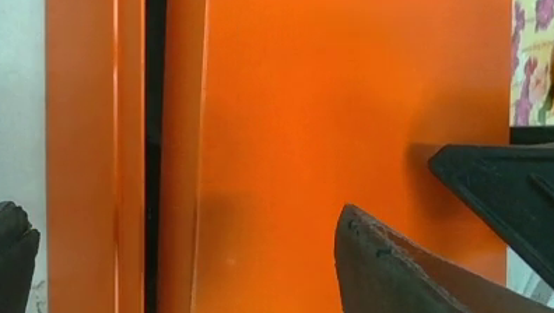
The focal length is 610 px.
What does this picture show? A close view of a smooth orange panel beside an orange frame, with dark gripper parts reaching in from the edges.
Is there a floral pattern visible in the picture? Yes, there is a floral pattern in the top right corner.
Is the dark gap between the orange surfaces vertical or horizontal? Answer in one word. Vertical
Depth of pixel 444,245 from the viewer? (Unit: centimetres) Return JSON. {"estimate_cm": 27.4}
